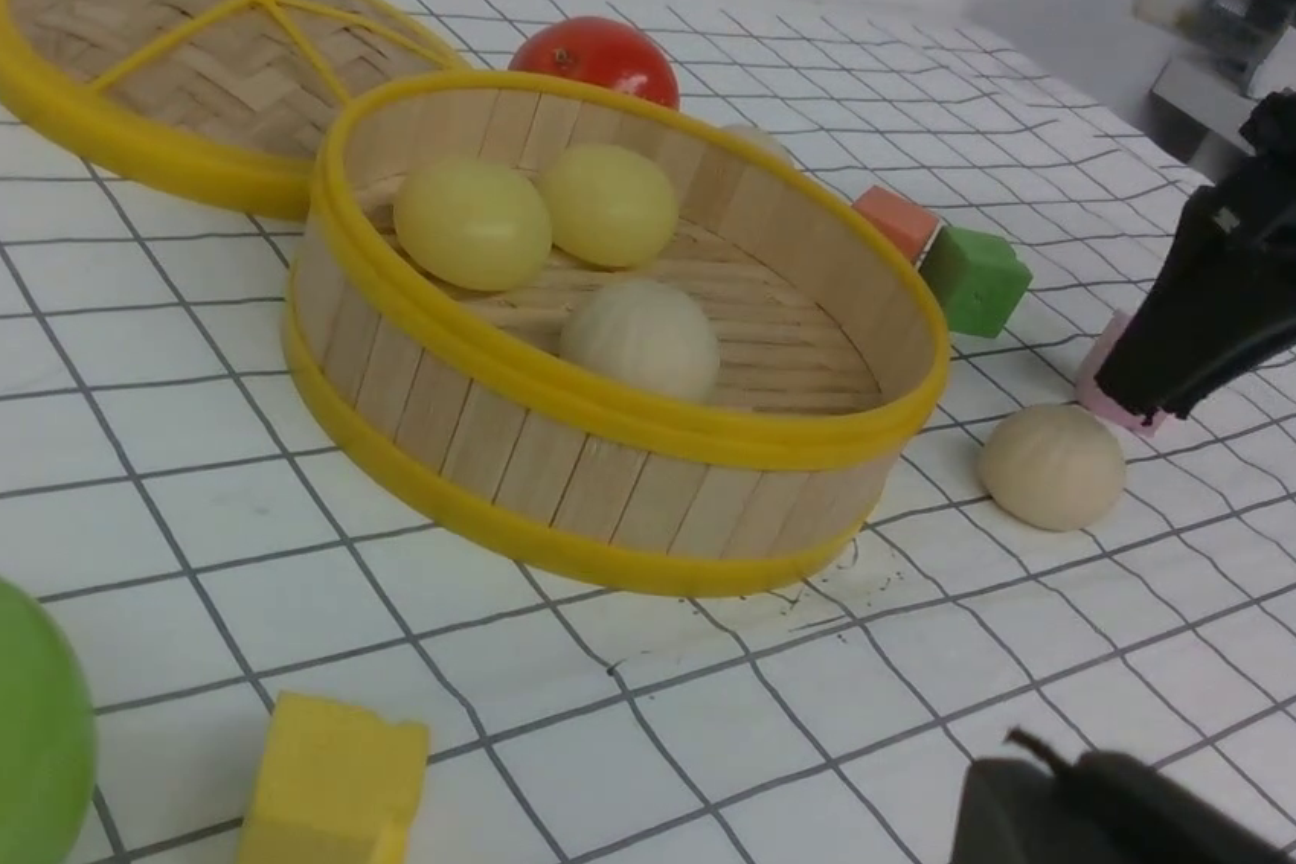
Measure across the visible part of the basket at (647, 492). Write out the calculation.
True size ≈ 19.7 cm
Opposite edges: (308, 220), (897, 456)
Apparent size = √((897 - 308)² + (456 - 220)²) = 635 px
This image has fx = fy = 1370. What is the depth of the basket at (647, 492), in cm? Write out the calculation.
Distance from the camera = focal length × true size / apparent size = 1370 × 19.7 / 635 = 42.5 cm
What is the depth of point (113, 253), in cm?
46.8
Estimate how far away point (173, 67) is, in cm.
53.0
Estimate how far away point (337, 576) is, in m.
0.39
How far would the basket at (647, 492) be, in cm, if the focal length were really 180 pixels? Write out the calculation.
Distance from the camera = focal length × true size / apparent size = 180 × 19.7 / 635 = 5.6 cm
